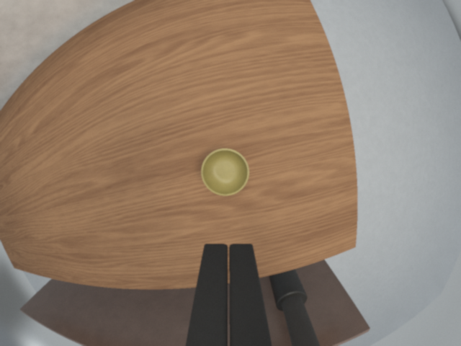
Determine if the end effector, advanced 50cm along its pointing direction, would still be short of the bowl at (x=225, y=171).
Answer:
nope
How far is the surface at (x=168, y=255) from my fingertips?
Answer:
37.4cm
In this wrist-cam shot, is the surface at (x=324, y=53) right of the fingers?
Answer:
yep
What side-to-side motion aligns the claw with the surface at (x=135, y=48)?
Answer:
left 20.3cm
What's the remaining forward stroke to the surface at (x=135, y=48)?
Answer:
28.8cm
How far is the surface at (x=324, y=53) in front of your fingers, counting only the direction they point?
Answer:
28.1cm
